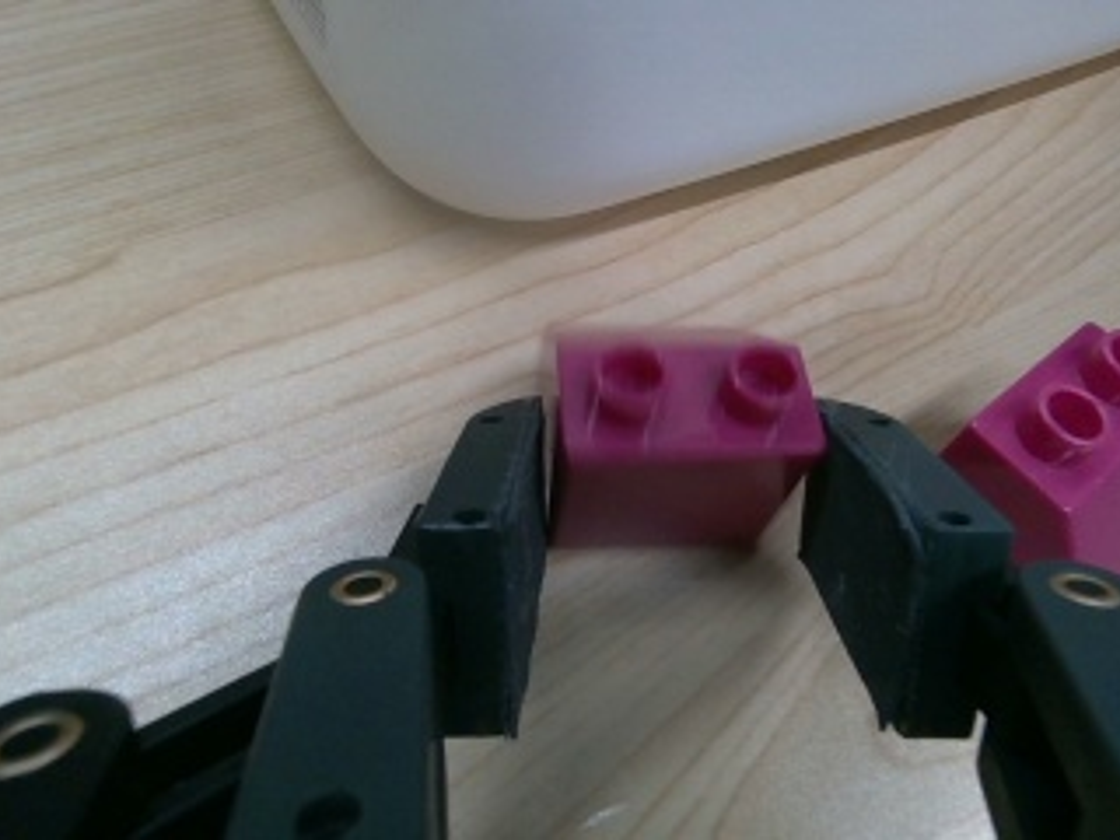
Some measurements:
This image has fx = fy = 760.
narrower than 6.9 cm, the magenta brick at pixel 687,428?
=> Yes
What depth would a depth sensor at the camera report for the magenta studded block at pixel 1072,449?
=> Around 9.1 cm
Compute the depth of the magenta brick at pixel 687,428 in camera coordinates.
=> Around 8.5 cm
